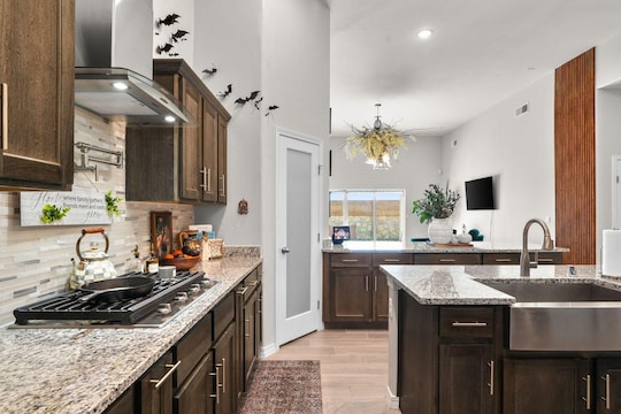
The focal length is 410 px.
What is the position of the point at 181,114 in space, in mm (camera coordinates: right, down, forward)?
(-685, -489, 2164)

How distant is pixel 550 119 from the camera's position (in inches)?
234

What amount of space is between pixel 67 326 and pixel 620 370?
236 cm

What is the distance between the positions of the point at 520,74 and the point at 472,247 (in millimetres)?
3065

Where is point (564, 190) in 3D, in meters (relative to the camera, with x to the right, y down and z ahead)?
(3.45, -0.22, 5.52)

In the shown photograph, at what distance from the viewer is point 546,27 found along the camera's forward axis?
4.59 m

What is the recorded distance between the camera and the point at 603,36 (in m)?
4.77

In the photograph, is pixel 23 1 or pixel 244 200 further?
pixel 244 200

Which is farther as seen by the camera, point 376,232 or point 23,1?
point 376,232

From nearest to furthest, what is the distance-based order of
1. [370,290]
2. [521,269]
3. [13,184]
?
[13,184], [521,269], [370,290]

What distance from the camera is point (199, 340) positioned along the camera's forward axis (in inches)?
63.6

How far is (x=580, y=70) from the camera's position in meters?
5.31

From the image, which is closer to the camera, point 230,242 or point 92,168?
point 92,168

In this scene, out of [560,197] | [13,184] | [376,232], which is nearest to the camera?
[13,184]

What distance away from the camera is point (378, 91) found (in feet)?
22.8

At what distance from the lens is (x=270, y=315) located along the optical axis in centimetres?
376

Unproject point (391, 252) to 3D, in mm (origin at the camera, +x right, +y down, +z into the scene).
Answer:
(931, 523, 4652)

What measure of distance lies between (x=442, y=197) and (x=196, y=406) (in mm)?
4304

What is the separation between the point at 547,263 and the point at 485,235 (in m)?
3.39

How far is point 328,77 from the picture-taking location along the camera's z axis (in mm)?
4610

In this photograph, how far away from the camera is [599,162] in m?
4.96

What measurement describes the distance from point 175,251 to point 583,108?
5.24 metres

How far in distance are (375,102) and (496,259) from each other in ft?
13.2
